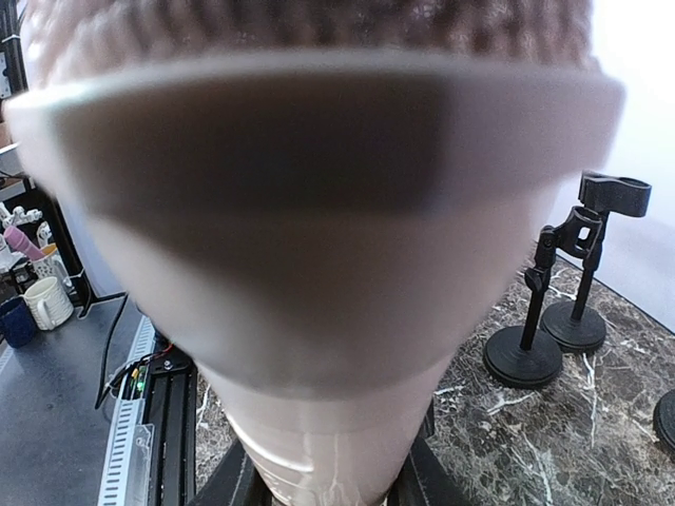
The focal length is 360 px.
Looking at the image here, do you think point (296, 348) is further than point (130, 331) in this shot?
No

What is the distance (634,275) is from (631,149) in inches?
8.63

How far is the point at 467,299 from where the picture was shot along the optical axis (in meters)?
0.052

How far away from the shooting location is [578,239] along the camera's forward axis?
326 millimetres

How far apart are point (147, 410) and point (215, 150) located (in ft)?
1.669

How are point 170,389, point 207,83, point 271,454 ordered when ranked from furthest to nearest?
point 170,389 > point 271,454 > point 207,83

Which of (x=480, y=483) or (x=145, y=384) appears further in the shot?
(x=145, y=384)

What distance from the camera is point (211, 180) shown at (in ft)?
0.129

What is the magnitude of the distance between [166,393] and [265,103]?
52.0cm

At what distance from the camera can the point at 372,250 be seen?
0.146 feet

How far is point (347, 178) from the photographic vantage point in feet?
0.131

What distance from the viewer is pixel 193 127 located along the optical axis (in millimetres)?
37

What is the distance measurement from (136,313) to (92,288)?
6.83 inches

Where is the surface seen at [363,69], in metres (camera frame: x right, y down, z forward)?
(0.004, -0.020, 0.035)

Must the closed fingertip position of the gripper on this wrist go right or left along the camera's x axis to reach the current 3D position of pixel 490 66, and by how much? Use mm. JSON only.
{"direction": "right", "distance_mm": 19}

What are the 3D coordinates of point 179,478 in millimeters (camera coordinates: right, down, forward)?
(-167, 253, 330)

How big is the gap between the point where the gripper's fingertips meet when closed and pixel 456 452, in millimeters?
316

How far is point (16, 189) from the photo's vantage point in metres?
0.650

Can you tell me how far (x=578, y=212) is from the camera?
1.049ft

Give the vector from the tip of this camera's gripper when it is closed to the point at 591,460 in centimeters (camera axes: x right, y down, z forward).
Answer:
(28.1, 16.9, 17.7)

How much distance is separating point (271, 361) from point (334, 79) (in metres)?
0.039

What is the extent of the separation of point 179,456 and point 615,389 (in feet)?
1.799

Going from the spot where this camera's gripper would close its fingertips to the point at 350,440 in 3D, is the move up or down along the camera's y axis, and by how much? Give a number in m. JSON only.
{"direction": "up", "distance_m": 0.019}

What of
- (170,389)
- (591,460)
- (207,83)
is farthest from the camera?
(170,389)

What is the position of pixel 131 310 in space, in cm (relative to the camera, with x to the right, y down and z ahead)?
(-40.5, 11.7, 66.5)

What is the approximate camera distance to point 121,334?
1.940 feet

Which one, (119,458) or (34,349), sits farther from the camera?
(34,349)
